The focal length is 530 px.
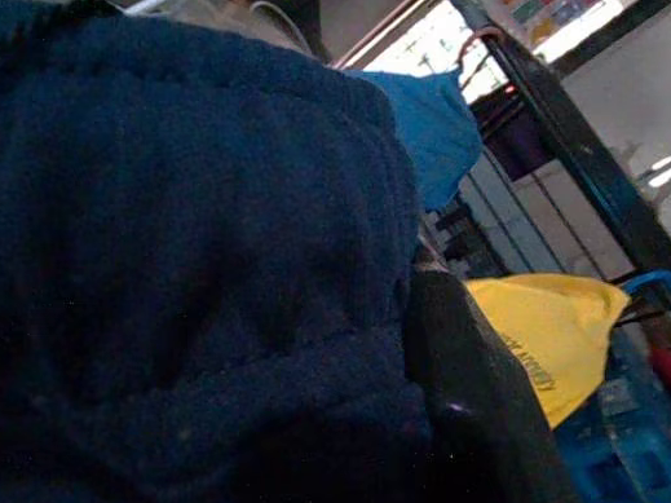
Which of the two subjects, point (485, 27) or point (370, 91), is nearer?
point (370, 91)

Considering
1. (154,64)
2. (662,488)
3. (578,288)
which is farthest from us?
(662,488)

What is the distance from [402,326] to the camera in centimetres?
6.8

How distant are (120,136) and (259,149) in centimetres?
1.5

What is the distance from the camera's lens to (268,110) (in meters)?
0.061

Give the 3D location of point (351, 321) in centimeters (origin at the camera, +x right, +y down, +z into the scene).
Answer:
(0.2, 0.8, 6.3)

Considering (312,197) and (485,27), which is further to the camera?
(485,27)

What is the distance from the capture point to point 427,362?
0.062 m

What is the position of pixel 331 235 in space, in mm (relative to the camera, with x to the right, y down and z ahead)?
(-1, -2, 61)

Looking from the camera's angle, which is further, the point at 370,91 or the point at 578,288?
the point at 578,288

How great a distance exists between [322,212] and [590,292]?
0.742 metres

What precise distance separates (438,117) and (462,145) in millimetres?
67

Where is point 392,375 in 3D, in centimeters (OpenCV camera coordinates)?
(0.7, 1.5, 6.1)

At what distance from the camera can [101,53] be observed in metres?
0.055

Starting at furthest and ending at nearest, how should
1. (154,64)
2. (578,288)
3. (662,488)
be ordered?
(662,488) → (578,288) → (154,64)

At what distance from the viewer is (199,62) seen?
5.9 cm

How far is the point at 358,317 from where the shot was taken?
2.49 inches

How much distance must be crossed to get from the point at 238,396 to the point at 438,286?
0.100 ft

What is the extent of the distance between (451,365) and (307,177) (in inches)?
1.11

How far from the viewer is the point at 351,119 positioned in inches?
2.68

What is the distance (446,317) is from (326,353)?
17 mm

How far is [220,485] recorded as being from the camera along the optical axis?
56mm

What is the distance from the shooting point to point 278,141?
0.197 feet
